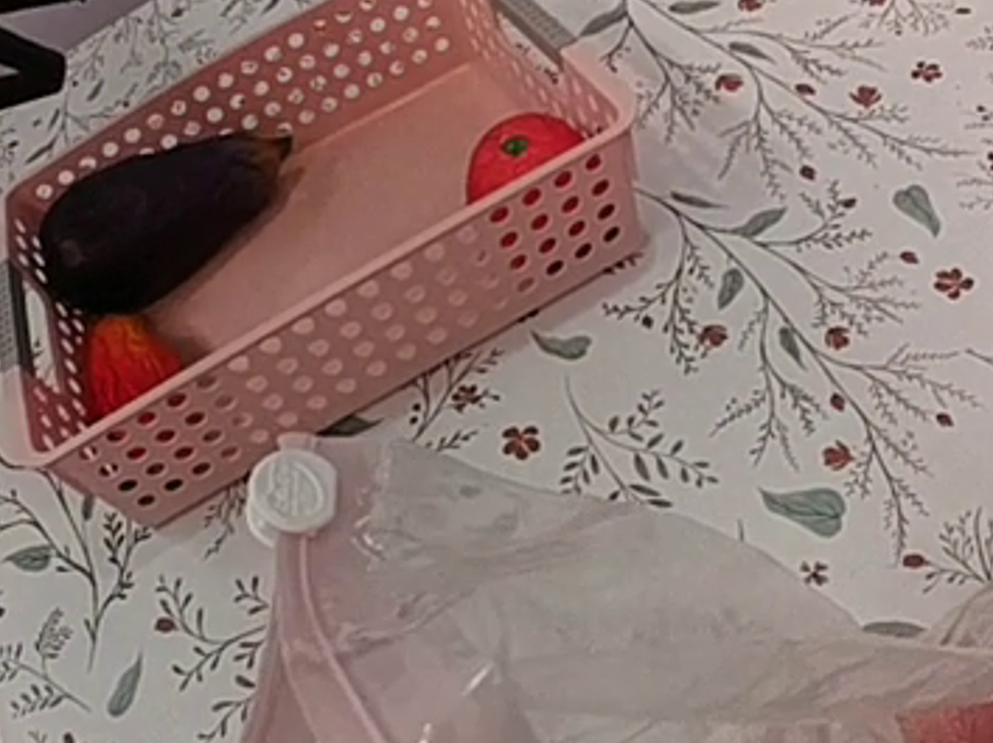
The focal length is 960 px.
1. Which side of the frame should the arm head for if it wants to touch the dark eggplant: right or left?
left
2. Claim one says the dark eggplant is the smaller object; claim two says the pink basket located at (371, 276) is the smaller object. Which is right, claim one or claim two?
claim one
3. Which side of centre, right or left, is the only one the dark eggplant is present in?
left
